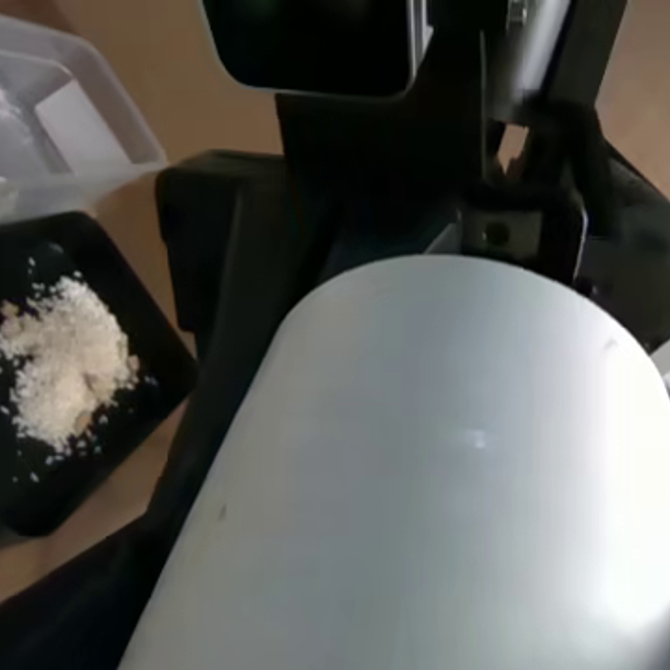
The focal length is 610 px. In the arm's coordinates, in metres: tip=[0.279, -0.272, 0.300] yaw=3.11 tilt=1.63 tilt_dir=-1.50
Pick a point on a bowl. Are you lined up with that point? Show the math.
Bowl: pixel (443, 464)
Going straight down, the gripper lands at: (404, 549)
Gap right in the image ≈ -0.019 m, after correcting for the viewing angle (in raw pixels, the point is right of the landing spot)
Gap up in the image ≈ -0.018 m, after correcting for the viewing angle (in raw pixels, the point is above the landing spot)
Image right, in the arm's axes = (cos(yaw), sin(yaw)) = (cos(3.11), sin(3.11)) = (-1.000, 0.032)
Image up, in the arm's axes = (-sin(yaw), cos(yaw)) = (-0.032, -1.000)
Move = gap right × image right + gap up × image up = -0.019 × (-1.000, 0.032) + (-0.018) × (-0.032, -1.000) = (0.020, 0.017) m
Target = tip + move = (0.279, -0.272) + (0.020, 0.017) = (0.299, -0.255) m
Distance to move = √(0.020² + 0.017²) = 0.026 m
Lined up (within 0.02 m)? 0.026 ≥ 0.02, so no
